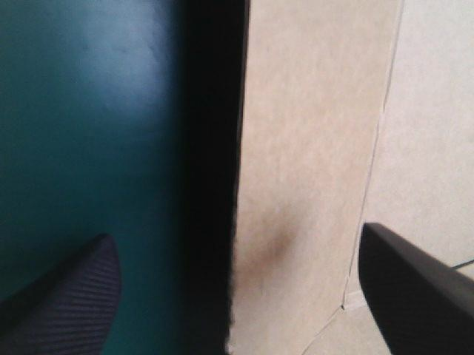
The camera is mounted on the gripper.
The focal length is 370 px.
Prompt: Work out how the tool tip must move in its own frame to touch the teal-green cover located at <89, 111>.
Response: 4.8 centimetres to the left, 4.4 centimetres up and 1.7 centimetres forward to reach the teal-green cover located at <89, 111>.

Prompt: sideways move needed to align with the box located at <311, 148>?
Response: 2.5 centimetres to the right.

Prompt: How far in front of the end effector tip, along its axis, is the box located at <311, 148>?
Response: Approx. 1.6 centimetres.

